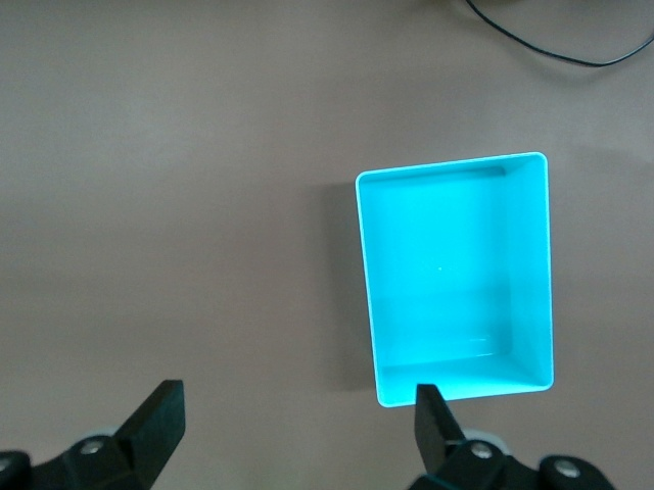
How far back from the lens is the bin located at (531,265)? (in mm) Somewhere near 553 mm.
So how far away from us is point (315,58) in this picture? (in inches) 22.4 in from the camera.
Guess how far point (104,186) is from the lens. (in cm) About 59.7 cm from the camera.
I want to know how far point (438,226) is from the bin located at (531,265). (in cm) My estimate is 14.1 cm.
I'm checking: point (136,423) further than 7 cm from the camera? yes
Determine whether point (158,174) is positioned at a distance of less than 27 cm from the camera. no
